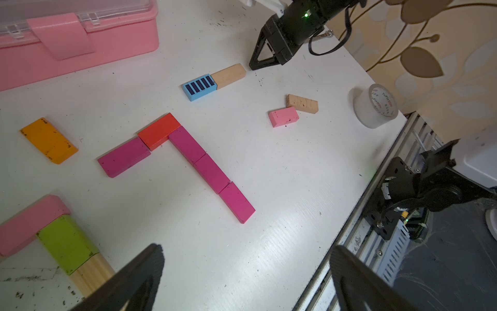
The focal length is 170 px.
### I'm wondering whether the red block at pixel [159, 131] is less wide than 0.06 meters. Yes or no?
yes

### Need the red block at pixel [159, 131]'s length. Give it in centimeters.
about 5.8 centimeters

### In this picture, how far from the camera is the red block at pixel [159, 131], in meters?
about 0.273 meters

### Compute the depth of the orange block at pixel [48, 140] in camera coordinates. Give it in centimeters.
about 22.8 centimeters

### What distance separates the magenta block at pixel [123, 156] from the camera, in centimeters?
about 24.9 centimeters

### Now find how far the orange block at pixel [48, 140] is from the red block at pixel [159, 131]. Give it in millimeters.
about 132 millimeters

